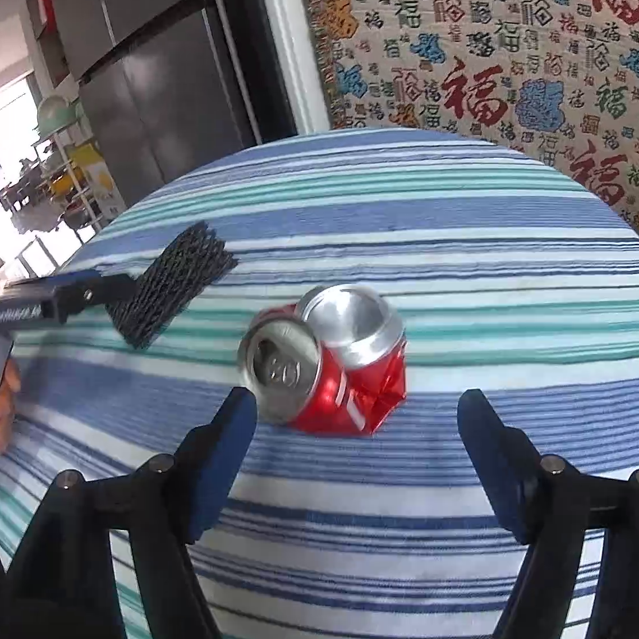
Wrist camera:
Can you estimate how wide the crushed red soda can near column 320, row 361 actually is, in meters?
0.084
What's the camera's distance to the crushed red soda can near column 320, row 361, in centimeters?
14.9
